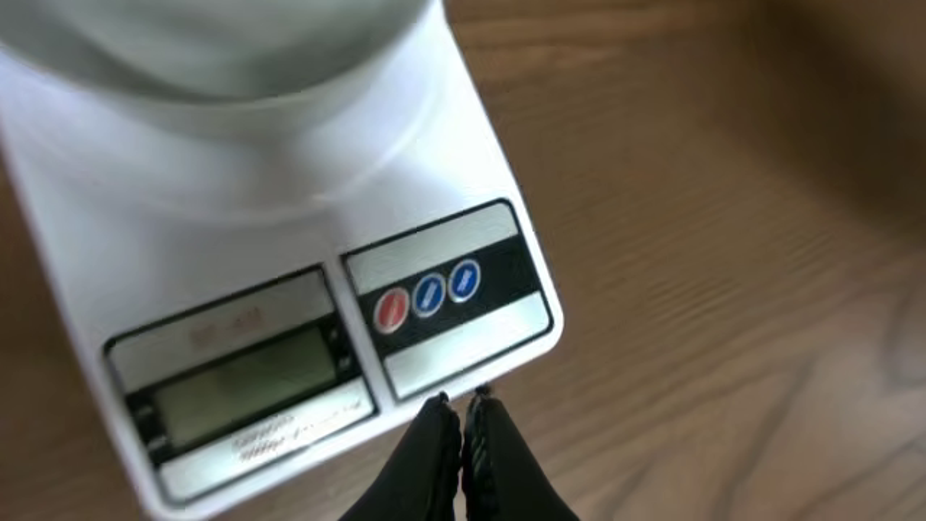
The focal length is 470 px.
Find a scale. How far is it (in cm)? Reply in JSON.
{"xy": [436, 161], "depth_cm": 17.6}
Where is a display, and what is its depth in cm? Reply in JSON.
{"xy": [239, 379], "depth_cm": 14.9}
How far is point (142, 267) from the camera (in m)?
0.143
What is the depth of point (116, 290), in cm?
14.1
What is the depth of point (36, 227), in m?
0.139
